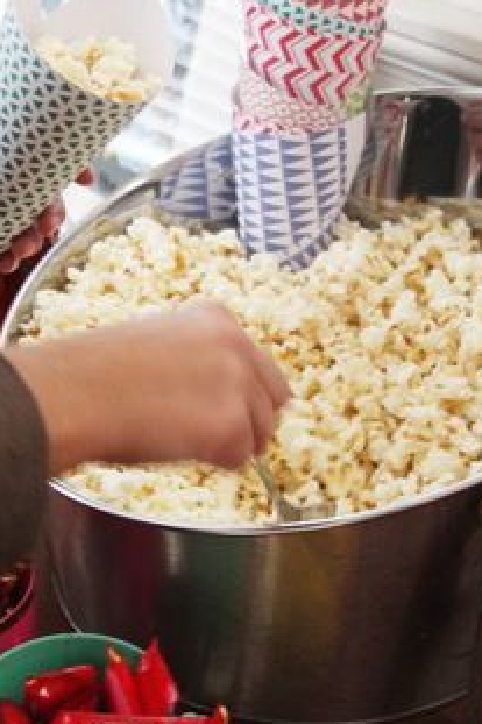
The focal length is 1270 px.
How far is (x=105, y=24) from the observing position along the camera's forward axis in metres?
0.97

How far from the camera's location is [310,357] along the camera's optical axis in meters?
0.93

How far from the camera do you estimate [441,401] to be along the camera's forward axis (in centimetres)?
88

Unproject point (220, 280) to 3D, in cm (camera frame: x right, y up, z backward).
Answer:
(-2, 6, -100)

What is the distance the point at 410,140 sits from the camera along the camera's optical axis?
1.03 m

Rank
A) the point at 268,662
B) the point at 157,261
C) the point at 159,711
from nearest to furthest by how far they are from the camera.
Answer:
the point at 159,711 → the point at 268,662 → the point at 157,261

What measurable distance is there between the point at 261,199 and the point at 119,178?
33cm

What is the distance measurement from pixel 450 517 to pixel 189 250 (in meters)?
0.37

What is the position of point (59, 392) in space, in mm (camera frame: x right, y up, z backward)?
(-78, -13, -549)

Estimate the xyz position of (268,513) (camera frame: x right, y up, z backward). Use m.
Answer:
(0.02, -0.10, -0.83)

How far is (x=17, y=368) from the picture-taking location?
55 cm

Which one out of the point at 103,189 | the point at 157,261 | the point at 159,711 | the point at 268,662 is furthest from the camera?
the point at 103,189

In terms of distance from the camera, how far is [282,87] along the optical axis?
38.3 inches

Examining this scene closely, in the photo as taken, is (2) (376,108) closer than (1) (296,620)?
No

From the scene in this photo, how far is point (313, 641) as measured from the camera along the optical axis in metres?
0.79

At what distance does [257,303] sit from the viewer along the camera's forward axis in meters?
0.96

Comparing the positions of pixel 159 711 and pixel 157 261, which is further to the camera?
pixel 157 261

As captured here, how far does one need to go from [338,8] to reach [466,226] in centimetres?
21

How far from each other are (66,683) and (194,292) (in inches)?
15.4

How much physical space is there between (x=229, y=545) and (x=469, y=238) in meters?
0.39

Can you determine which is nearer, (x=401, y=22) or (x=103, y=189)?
(x=401, y=22)

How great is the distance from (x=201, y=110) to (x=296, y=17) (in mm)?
286

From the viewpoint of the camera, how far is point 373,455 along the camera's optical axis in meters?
0.85
